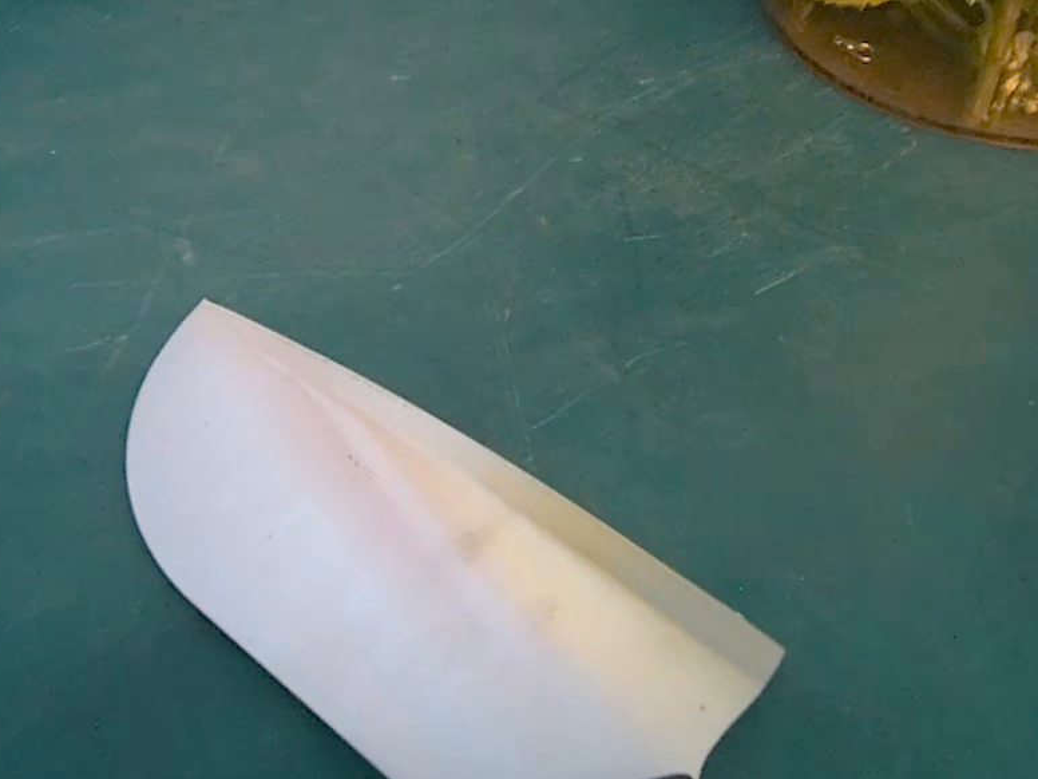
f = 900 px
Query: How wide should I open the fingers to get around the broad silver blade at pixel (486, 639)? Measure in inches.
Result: 2.2 inches
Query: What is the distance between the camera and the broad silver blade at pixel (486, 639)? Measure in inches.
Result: 6.2 inches
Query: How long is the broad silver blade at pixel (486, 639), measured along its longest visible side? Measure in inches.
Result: 5.1 inches
